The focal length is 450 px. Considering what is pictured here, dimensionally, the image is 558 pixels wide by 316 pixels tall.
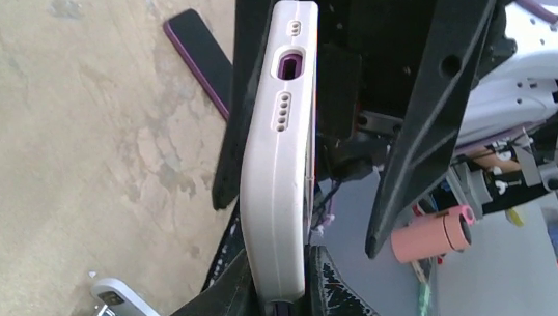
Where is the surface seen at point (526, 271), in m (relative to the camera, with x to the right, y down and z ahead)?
(1.508, 0.693, 2.568)

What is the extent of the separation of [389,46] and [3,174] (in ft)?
0.86

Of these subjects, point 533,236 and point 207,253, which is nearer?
point 207,253

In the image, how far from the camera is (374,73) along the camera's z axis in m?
0.22

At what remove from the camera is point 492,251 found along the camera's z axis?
275.5 cm

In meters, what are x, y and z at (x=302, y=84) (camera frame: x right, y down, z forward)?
(0.005, -0.016, 0.101)

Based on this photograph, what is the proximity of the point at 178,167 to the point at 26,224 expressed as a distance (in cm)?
16.1

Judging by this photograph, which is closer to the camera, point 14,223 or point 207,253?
point 14,223

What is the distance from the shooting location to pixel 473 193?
1436mm

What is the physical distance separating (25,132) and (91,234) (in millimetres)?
87

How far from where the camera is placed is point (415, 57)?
0.20 m

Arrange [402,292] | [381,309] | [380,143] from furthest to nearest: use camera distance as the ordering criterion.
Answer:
[402,292], [381,309], [380,143]

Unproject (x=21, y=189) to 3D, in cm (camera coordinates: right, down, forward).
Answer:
(-17.5, 2.2, 31.4)

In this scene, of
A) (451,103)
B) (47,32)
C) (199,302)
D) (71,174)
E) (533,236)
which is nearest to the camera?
(199,302)

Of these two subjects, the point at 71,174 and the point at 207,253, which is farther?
the point at 207,253

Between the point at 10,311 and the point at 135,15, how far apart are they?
306 mm

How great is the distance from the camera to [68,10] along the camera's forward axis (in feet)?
1.32

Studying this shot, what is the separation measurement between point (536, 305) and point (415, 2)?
2817mm

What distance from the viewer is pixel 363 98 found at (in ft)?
0.77

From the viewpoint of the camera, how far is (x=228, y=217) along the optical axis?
48.3 cm

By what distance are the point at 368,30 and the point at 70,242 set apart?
0.26m

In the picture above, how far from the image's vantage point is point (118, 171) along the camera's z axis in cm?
38.6

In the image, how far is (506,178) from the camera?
1.43 metres
